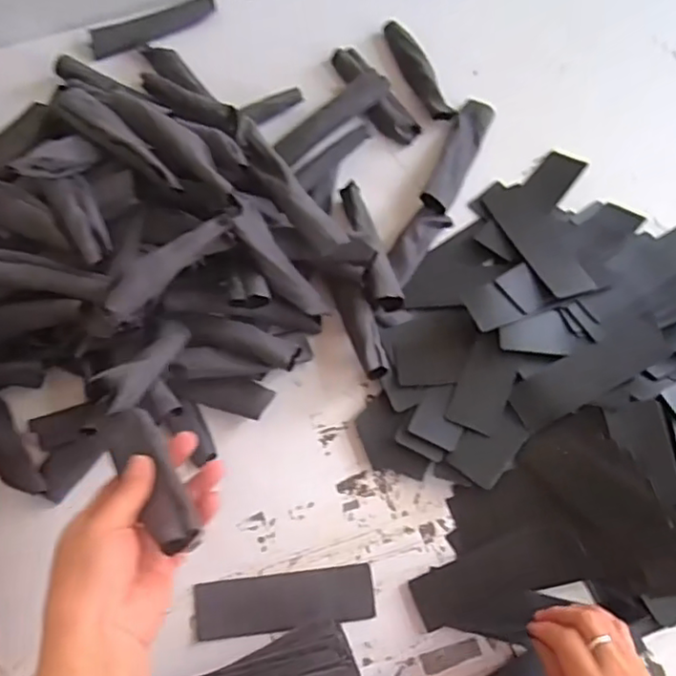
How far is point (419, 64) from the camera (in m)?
0.702
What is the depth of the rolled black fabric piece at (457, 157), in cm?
67.8
